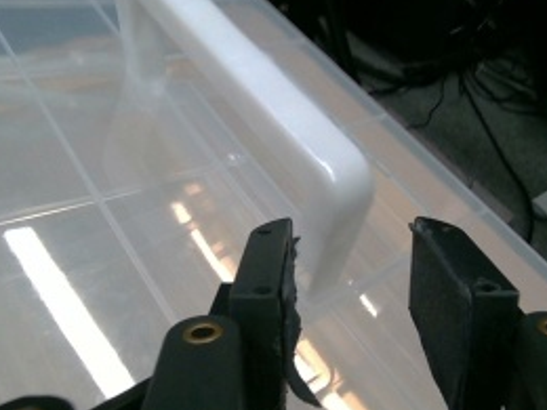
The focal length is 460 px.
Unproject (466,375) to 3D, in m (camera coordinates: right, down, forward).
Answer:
(0.032, 0.029, 0.073)

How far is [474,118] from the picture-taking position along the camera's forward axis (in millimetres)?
1546

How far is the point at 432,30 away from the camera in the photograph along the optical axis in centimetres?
153.3

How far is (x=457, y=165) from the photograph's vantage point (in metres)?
1.400

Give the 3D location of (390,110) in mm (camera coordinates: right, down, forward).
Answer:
(398, -321, 1535)

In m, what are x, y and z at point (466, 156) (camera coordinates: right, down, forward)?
(0.622, -0.157, 1.431)

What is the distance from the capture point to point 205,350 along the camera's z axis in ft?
0.217

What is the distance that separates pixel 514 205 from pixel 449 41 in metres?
0.642

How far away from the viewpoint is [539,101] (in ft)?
5.114

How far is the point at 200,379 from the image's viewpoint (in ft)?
0.196

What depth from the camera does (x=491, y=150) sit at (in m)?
1.460

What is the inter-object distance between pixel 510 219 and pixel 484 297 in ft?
4.519

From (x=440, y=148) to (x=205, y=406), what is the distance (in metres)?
1.507

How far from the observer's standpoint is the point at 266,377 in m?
0.076

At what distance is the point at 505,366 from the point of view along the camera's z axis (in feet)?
0.236

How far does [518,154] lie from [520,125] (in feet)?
0.536

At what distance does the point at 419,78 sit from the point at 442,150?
1.154 ft
